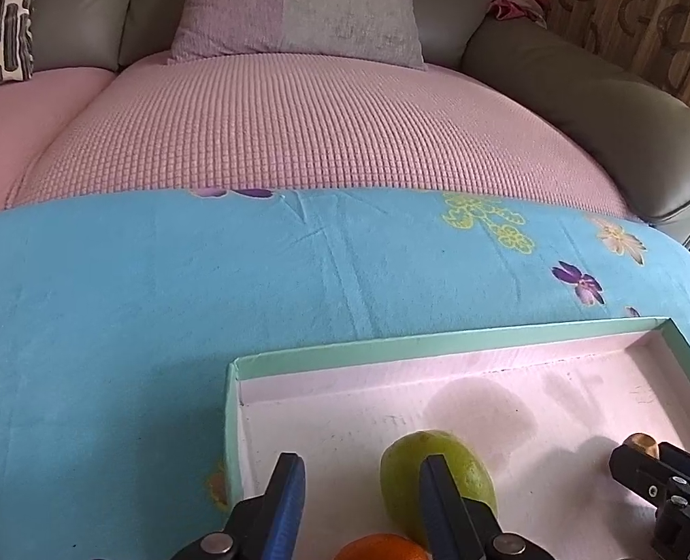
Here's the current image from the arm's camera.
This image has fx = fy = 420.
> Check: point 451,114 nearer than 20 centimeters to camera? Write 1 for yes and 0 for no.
0
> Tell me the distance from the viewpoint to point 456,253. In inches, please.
10.8 inches.
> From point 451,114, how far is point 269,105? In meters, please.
0.219 meters.
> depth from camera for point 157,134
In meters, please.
0.346 meters.
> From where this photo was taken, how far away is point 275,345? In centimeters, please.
19.6 centimeters.
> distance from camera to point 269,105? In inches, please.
16.1 inches.
